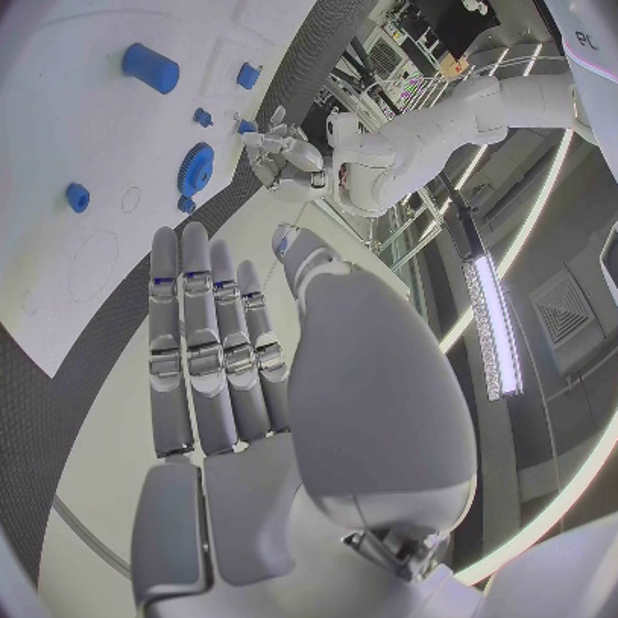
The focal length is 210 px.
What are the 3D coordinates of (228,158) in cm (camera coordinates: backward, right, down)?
(-31.3, -14.3, -21.5)

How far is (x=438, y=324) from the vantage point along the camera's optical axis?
7.463ft

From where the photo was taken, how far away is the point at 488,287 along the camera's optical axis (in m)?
0.500

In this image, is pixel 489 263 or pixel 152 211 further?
pixel 489 263

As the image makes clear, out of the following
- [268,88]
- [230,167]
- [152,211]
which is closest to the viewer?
[152,211]

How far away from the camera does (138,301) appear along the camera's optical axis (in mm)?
267

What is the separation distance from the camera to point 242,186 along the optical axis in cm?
48.2

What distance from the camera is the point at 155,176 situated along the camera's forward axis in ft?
0.543

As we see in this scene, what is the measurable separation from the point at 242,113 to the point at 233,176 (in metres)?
0.153

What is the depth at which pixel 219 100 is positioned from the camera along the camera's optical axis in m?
0.185

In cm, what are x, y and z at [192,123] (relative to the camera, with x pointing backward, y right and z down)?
(-16.9, -12.8, -16.3)

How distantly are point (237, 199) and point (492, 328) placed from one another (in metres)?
0.808

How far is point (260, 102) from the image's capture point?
276mm

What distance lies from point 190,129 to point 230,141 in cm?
11.9

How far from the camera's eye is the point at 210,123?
0.179 meters

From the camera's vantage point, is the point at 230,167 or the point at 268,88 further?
the point at 230,167

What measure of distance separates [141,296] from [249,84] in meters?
0.295

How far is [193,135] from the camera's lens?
186 mm

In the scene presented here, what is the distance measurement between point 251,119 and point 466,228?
28.12 inches

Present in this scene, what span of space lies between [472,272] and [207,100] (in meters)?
0.759

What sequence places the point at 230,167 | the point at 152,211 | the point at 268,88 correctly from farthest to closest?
1. the point at 230,167
2. the point at 268,88
3. the point at 152,211

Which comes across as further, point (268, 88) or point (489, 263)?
point (489, 263)

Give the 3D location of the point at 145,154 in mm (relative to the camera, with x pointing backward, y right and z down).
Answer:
(-132, -150, -114)
